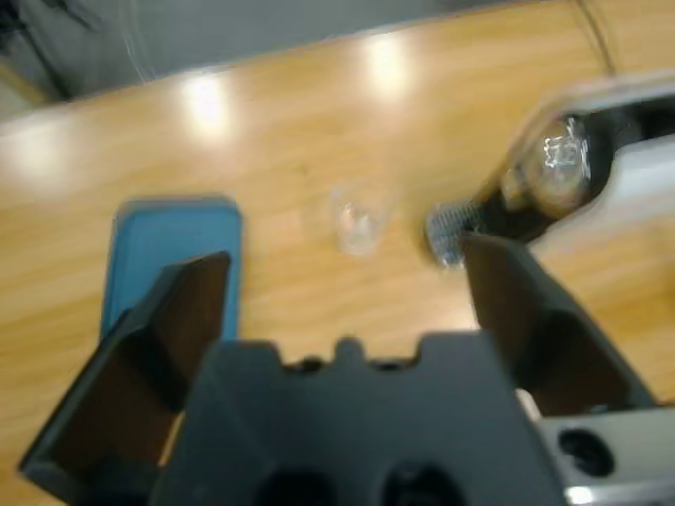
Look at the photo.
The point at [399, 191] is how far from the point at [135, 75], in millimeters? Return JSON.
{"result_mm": 1579}
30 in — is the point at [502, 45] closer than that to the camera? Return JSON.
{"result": true}
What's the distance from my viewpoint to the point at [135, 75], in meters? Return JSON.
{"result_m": 1.374}
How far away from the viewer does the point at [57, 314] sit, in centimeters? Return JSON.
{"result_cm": 39.9}
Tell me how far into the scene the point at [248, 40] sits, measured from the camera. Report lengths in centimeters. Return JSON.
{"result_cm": 139.8}
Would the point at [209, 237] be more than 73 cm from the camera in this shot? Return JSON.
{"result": false}
